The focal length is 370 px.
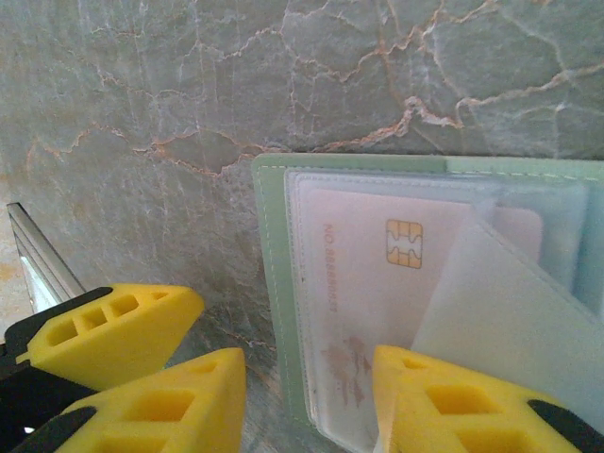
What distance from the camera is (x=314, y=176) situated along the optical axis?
0.097m

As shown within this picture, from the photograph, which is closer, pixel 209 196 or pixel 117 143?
pixel 209 196

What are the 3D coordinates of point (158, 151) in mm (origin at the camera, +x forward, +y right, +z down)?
(170, -68, -33)

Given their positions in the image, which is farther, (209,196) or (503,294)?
(209,196)

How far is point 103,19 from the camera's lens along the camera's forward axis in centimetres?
17.0

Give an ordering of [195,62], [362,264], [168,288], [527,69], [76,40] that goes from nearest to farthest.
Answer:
[527,69], [362,264], [195,62], [168,288], [76,40]

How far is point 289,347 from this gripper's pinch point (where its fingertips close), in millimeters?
41

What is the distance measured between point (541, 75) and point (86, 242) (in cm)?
31.0

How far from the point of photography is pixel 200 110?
14.0cm

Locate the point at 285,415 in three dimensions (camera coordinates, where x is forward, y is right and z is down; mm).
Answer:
(162, -9, 85)

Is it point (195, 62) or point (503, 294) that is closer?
point (503, 294)

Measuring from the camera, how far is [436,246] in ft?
0.263

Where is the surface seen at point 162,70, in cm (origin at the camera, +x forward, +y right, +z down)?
(14.9, -5.8, -6.2)

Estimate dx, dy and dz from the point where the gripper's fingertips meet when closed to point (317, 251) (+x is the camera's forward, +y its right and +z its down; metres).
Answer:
(0.010, 0.003, -0.027)

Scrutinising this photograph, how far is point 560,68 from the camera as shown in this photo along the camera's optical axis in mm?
66

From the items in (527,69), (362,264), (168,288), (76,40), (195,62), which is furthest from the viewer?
(76,40)

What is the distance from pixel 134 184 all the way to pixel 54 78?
105mm

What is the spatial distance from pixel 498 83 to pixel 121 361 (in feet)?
0.530

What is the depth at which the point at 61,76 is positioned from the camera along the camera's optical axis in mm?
224

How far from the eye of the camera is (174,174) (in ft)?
0.545

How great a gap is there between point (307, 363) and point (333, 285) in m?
0.038

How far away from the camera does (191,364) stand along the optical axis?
0.265 feet

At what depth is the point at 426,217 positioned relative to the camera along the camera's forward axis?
8.0cm

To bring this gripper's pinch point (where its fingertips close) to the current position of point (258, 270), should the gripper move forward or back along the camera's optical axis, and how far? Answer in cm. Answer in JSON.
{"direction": "forward", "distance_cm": 5.1}

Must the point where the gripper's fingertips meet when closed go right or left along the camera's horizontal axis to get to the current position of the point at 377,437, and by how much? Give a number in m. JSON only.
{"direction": "right", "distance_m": 0.021}

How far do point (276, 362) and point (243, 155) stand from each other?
3.43 inches

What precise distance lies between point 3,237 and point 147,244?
415 mm
